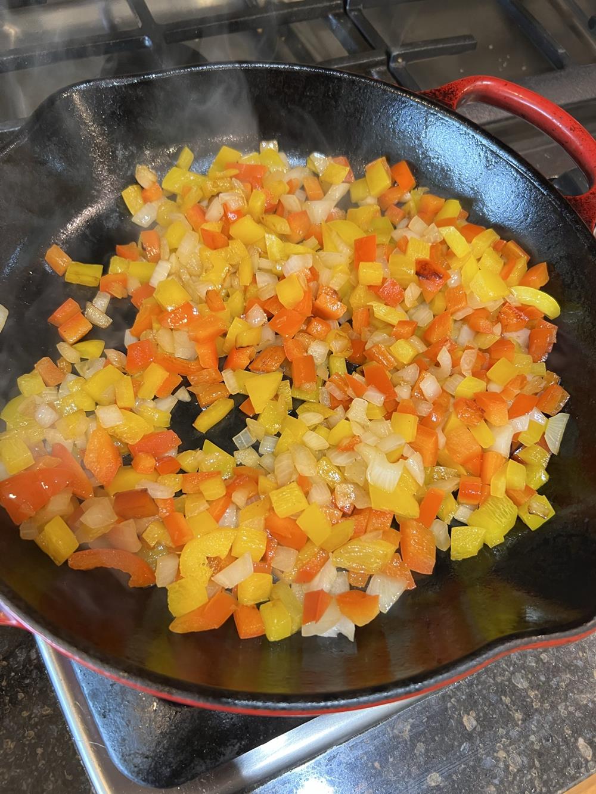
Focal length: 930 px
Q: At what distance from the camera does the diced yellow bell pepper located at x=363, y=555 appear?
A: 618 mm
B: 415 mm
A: B
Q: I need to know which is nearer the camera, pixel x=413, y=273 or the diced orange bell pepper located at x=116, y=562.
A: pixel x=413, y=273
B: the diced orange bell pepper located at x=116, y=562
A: B
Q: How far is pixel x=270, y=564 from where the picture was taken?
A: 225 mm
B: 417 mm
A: B
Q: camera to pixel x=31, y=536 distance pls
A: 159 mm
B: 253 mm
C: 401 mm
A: C
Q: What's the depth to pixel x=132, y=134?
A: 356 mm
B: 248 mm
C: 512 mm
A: C
